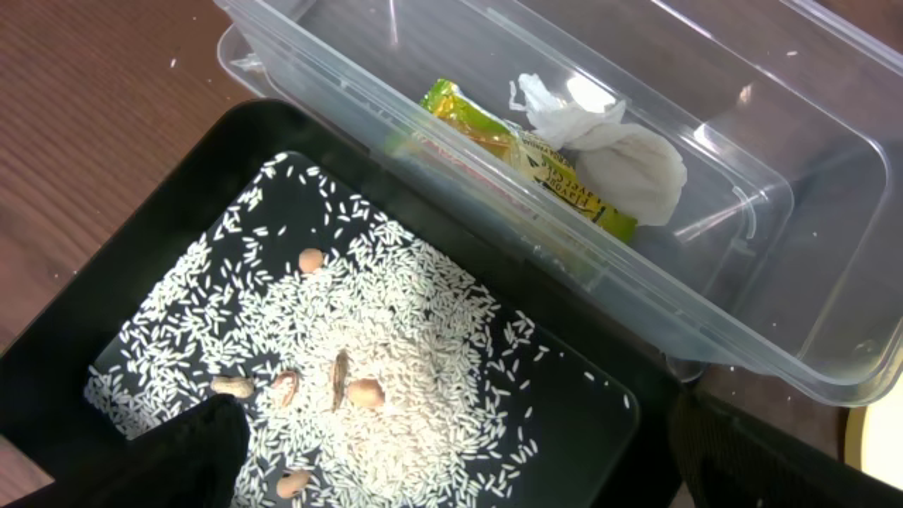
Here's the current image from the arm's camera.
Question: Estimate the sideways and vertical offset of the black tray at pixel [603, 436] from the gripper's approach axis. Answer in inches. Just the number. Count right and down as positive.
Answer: 3.0, 4.5

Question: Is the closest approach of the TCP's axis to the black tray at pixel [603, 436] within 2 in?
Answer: No

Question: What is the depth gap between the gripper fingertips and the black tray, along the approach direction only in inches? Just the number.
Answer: 3.9

